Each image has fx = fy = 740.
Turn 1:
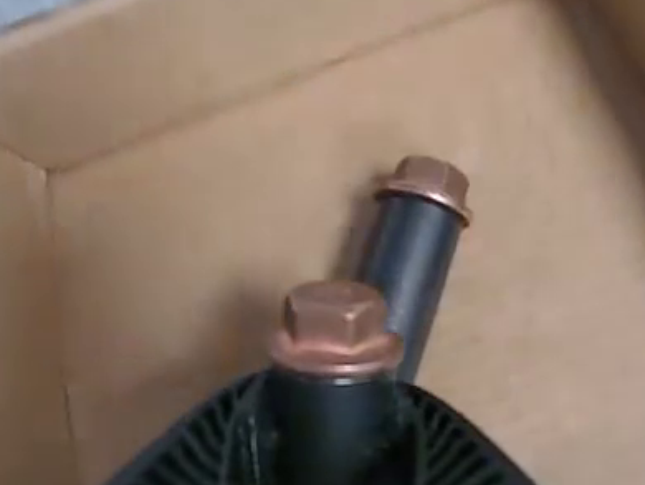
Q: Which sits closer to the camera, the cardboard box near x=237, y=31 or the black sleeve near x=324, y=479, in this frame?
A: I'd say the black sleeve.
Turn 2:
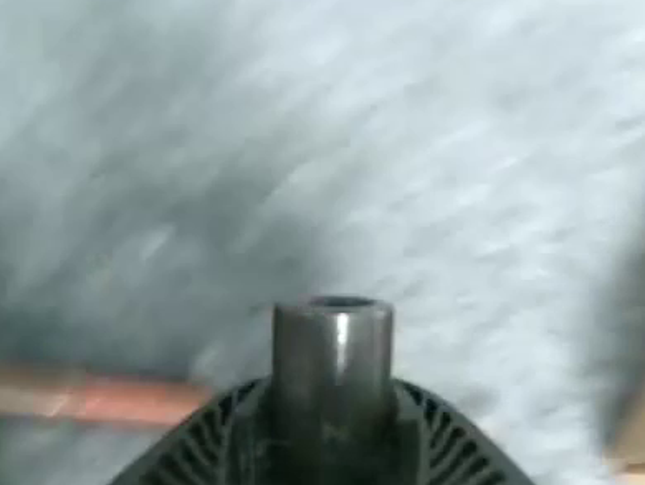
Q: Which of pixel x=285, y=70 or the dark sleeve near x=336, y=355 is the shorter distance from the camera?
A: Closer: the dark sleeve near x=336, y=355
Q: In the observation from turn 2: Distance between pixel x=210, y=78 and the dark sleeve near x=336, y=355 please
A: Somewhere around 4.1 inches.
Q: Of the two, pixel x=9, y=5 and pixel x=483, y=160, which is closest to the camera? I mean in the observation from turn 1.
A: Pixel x=483, y=160, I think.
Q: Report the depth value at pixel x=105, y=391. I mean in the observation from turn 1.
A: 6.5 inches from the camera.
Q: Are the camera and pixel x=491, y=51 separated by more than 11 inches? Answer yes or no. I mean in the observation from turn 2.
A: no
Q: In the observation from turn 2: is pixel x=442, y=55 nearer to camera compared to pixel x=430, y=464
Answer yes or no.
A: no
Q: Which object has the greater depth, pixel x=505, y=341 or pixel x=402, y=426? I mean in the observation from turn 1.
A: Pixel x=505, y=341 is farther.
